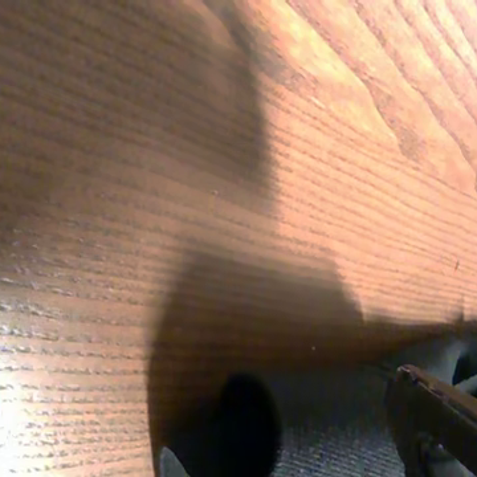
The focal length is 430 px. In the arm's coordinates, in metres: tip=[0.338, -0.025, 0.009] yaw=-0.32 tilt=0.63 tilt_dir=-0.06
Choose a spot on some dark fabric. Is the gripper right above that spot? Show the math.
Dark fabric: at (297, 424)
Where the gripper would land: (126, 339)
Offset right in the picture ~ 0.033 m
Offset up in the picture ~ -0.022 m
Picture right, in the arm's axes = (cos(yaw), sin(yaw)) = (cos(-0.32), sin(-0.32)) = (0.949, -0.315)
Picture up, in the arm's axes = (-sin(yaw), cos(yaw)) = (0.315, 0.949)
Move = offset right * picture right + offset up * picture up = 0.033 * (0.949, -0.315) + (-0.022) * (0.315, 0.949) = (0.024, -0.031) m
Goal = tip + move = (0.338, -0.025) + (0.024, -0.031) = (0.362, -0.056) m
Length of the move = sqrt(0.024**2 + (-0.031)**2) = 0.039 m
Lined up (within 0.02 m)? 0.039 >= 0.02, so no
